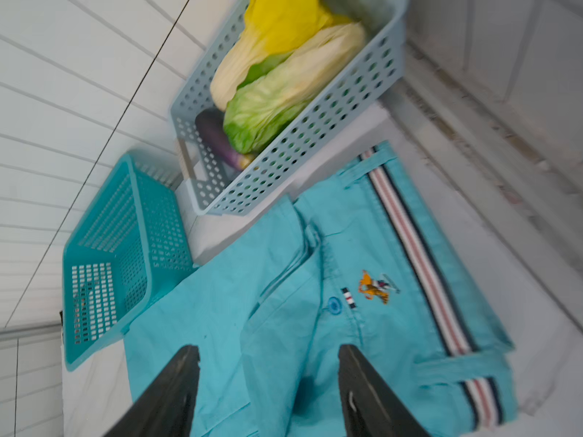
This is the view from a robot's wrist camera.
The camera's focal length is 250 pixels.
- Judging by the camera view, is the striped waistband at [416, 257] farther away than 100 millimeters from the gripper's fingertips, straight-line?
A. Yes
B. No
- A
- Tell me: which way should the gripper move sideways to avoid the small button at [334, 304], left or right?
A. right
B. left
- B
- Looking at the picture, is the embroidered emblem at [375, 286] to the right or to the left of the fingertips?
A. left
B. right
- B
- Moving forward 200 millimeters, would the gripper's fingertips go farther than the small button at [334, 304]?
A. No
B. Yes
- B
